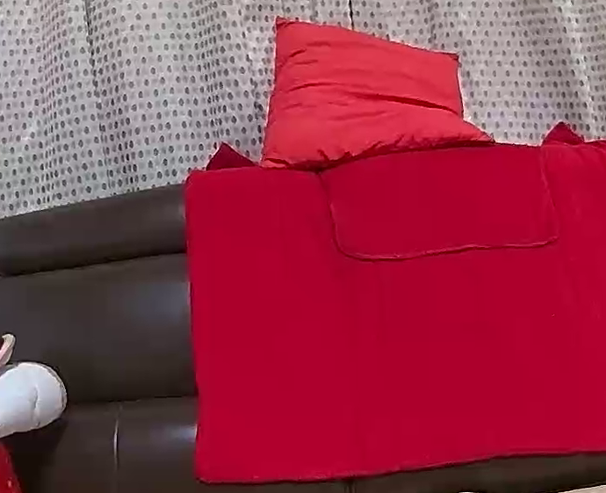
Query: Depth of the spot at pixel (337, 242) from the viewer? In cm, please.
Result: 89.3 centimeters.
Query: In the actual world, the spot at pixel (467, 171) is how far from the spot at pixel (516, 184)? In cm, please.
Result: 9.3 centimeters.
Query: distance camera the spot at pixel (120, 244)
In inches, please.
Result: 36.6 inches.
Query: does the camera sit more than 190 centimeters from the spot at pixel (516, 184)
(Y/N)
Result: N.
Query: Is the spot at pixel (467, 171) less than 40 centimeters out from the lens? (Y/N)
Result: N.
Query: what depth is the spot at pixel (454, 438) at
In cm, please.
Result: 74.1 centimeters.
